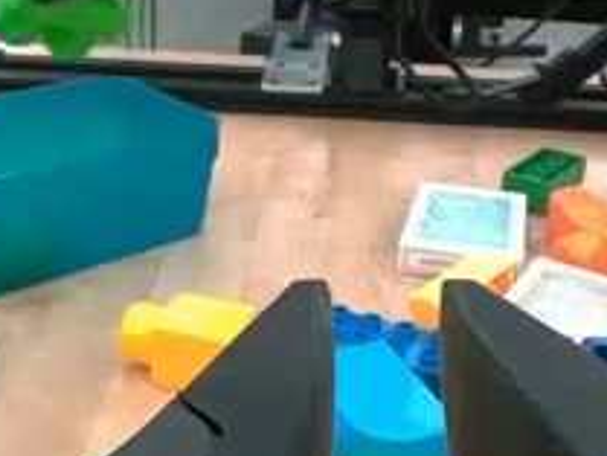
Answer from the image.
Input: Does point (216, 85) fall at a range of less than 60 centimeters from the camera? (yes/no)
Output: No.
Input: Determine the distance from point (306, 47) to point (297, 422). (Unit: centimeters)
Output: 77.9
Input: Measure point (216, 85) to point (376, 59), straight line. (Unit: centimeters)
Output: 13.4
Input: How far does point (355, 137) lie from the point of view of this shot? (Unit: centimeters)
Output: 71.8
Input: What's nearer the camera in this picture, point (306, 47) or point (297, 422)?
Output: point (297, 422)
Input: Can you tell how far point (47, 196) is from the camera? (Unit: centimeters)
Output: 47.6
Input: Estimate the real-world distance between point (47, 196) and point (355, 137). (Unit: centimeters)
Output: 30.0
